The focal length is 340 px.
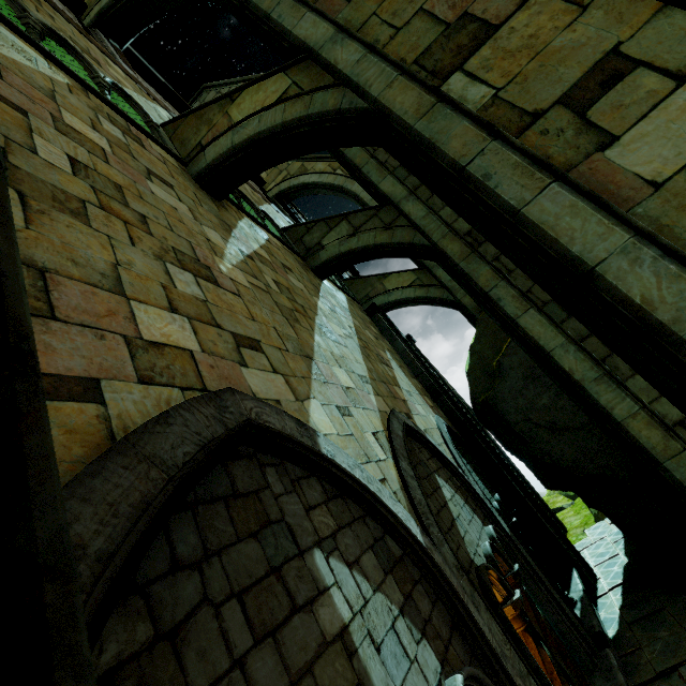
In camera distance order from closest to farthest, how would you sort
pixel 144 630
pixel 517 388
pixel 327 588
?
pixel 144 630 < pixel 327 588 < pixel 517 388

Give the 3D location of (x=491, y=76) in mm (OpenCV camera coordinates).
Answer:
(1768, -3173, 4086)

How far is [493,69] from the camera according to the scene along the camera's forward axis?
4098 millimetres

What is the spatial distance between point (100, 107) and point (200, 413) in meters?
5.34

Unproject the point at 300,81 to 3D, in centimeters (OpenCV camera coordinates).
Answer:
(-69, -426, 559)

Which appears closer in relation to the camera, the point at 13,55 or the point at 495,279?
the point at 13,55

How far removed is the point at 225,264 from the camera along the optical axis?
4.59m

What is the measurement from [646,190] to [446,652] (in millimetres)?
4345

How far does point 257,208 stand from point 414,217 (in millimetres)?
4337

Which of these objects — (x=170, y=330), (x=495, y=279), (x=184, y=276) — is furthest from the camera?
(x=495, y=279)

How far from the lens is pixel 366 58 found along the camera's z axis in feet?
16.1

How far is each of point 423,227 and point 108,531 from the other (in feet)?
28.5

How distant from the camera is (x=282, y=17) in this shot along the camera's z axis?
5.96 metres

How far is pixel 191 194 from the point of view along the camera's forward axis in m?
5.55

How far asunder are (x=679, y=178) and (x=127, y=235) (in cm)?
497

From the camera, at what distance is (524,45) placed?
13.1 feet

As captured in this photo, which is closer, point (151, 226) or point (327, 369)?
point (151, 226)

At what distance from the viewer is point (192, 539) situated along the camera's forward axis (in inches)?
66.2

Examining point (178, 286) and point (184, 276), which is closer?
point (178, 286)

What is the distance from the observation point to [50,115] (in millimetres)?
3490

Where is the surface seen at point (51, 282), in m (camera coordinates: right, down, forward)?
(-1.71, -0.36, 2.01)

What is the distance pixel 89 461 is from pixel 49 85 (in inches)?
193

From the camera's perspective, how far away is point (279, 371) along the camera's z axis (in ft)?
12.0
